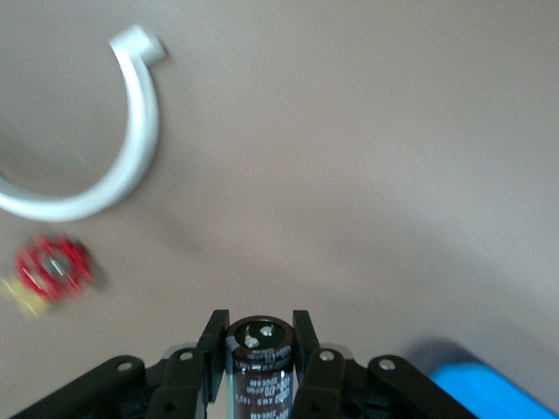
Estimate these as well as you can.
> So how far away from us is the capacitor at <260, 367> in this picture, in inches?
Somewhere near 5.2in.
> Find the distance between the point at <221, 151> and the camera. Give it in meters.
I'd say 0.267m.
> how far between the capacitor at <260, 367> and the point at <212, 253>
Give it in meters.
Estimated: 0.167m.
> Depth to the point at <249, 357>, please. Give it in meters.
That's 0.131m.
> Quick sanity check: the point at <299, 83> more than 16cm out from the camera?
Yes
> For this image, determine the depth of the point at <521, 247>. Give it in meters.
Its depth is about 0.282m.
